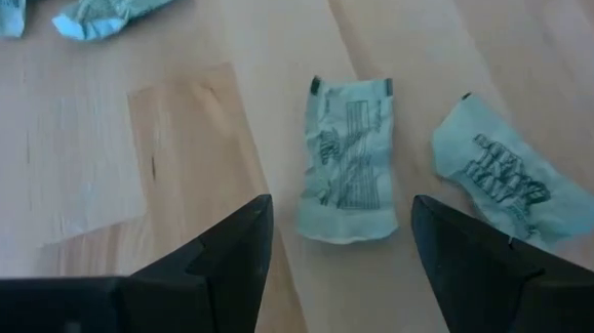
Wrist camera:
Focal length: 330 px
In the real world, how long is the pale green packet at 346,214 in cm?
about 5.6 cm
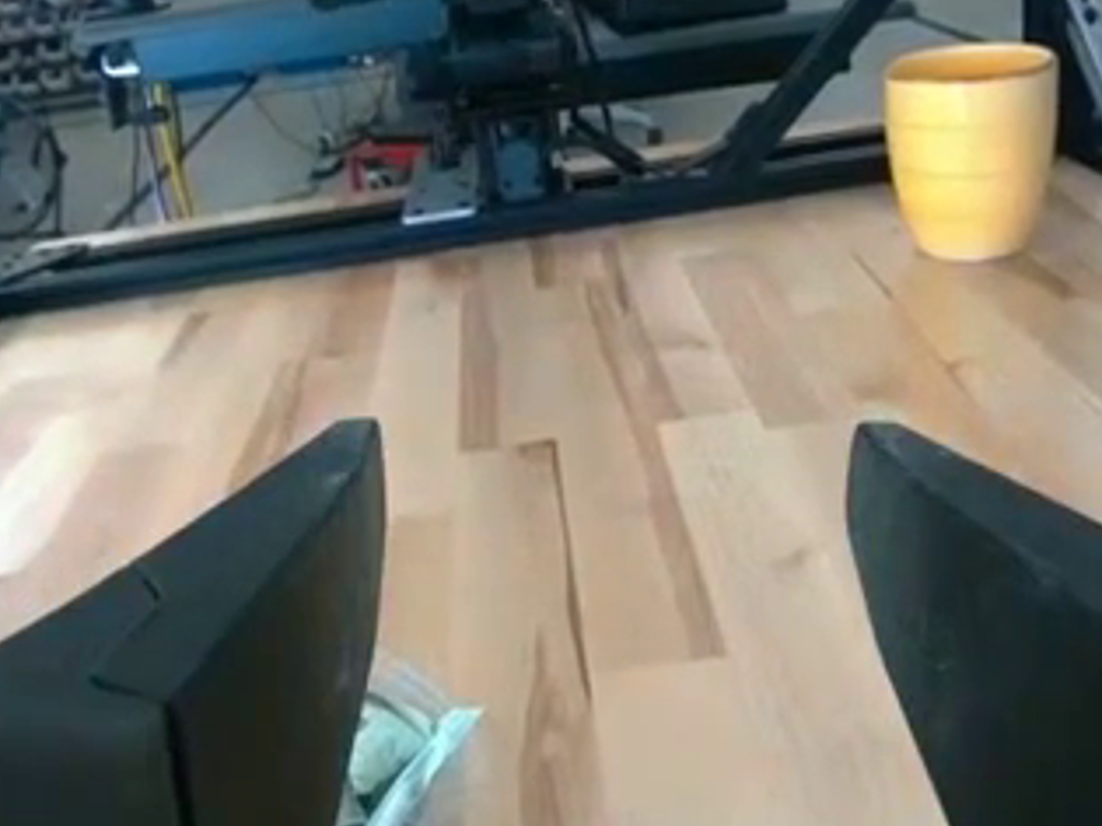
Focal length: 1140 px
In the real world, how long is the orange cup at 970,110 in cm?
about 12.4 cm
